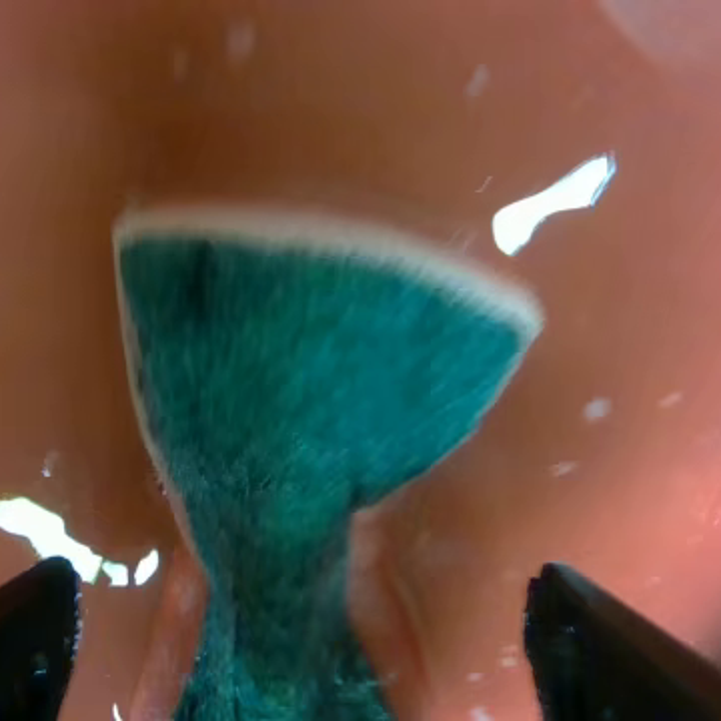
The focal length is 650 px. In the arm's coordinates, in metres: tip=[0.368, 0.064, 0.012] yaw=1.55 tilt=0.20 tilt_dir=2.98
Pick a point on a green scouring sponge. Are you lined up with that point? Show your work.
Green scouring sponge: pixel (327, 349)
Spot straight below the gripper: (296, 540)
Error right in the picture ≈ 0.004 m
Error up in the picture ≈ 0.036 m
Picture right, in the arm's axes = (cos(yaw), sin(yaw)) = (cos(1.55), sin(1.55)) = (0.021, 1.000)
Picture up, in the arm's axes = (-sin(yaw), cos(yaw)) = (-1.000, 0.021)
Move = error right × picture right + error up × picture up = 0.004 × (0.021, 1.000) + 0.036 × (-1.000, 0.021) = (-0.036, 0.005) m
Target = tip + move = (0.368, 0.064) + (-0.036, 0.005) = (0.332, 0.069) m
Length of the move = √((-0.036)² + 0.005²) = 0.036 m
Lined up (within 0.02 m)? 0.036 ≥ 0.02, so no
